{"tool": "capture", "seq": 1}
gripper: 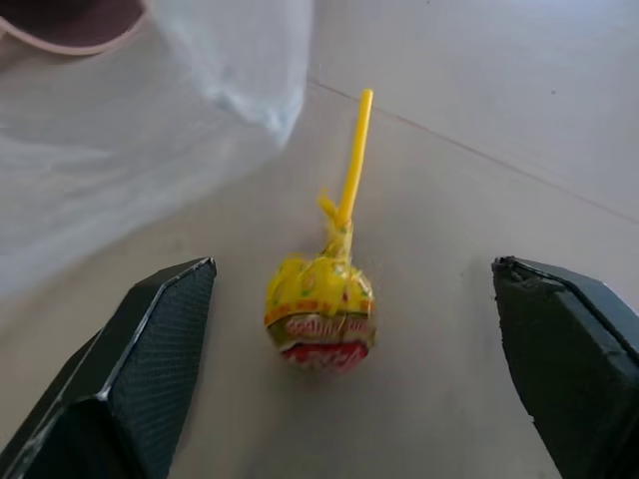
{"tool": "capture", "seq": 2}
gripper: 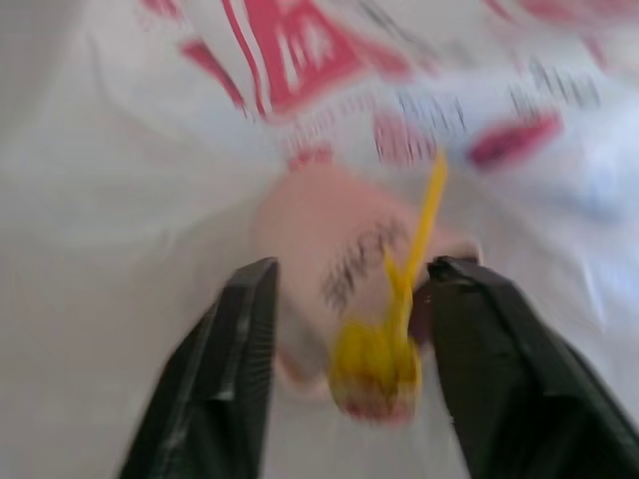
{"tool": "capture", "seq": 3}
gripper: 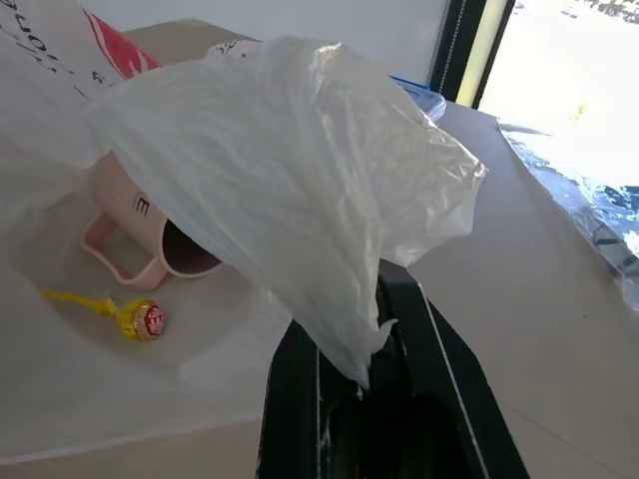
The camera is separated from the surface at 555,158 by 16 in.
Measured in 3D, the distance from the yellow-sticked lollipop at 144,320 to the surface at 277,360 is 8 in.
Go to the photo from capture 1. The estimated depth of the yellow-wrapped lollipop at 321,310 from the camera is 3 in.
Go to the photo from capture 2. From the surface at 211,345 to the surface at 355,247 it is 3 in.
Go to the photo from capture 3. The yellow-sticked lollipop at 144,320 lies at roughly 9 in from the camera.
